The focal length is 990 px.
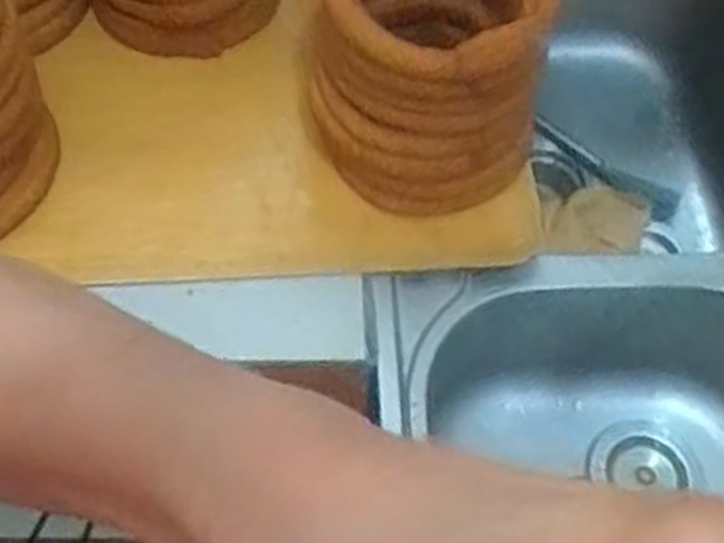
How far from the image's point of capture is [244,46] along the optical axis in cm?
84.4

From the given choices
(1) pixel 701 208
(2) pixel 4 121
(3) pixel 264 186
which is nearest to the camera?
(2) pixel 4 121

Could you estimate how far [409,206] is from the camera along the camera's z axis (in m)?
0.752

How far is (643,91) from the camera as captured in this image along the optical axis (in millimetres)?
1074

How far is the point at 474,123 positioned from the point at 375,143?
0.249 feet

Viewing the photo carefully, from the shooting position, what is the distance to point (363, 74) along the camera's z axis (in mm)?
672

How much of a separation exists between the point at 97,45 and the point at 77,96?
64 millimetres

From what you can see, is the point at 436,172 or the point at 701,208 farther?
the point at 701,208

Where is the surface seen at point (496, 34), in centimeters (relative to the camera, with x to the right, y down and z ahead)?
(8.5, -15.1, 62.7)

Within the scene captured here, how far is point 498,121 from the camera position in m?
0.692

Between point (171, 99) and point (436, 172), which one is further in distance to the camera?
point (171, 99)

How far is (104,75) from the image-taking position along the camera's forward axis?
829 mm

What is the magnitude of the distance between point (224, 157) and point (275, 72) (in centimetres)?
8.9

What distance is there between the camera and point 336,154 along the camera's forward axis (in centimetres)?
74.8

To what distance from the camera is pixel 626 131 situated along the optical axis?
110.2 centimetres

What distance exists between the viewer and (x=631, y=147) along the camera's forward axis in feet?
3.644

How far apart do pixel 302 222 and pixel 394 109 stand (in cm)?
13.2

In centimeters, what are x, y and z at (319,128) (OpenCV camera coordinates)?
(-3.3, -11.0, 74.9)

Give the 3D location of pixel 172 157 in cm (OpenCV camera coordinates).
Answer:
(-15.2, -9.1, 77.8)

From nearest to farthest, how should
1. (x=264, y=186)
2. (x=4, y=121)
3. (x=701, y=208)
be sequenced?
1. (x=4, y=121)
2. (x=264, y=186)
3. (x=701, y=208)

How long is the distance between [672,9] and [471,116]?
43.5 cm

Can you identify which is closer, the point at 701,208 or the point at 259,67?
the point at 259,67

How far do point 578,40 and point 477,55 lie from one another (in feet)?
1.587
